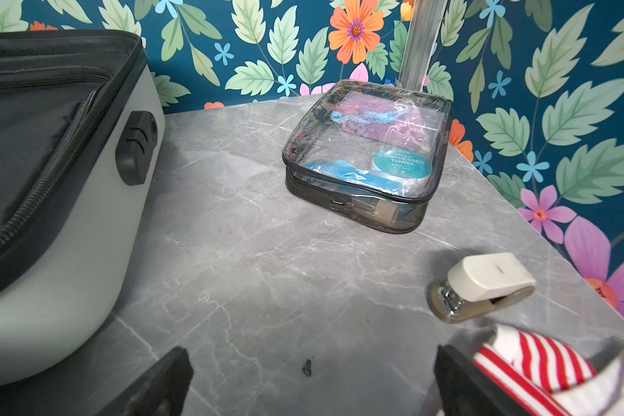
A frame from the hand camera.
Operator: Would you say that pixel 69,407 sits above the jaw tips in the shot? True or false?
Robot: false
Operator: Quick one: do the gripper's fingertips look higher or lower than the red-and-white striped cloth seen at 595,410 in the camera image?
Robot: higher
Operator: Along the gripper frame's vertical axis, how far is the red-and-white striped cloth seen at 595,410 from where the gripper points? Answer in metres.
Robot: down: 0.070 m
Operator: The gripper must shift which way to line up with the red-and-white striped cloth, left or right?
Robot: right
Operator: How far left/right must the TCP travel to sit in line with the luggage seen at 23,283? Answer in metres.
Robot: left: 0.128 m
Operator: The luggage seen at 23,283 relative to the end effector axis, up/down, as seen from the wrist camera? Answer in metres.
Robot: up: 0.011 m
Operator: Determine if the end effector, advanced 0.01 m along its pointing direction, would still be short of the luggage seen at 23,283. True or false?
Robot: true
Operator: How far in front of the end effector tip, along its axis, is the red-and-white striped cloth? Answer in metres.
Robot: about 0.016 m
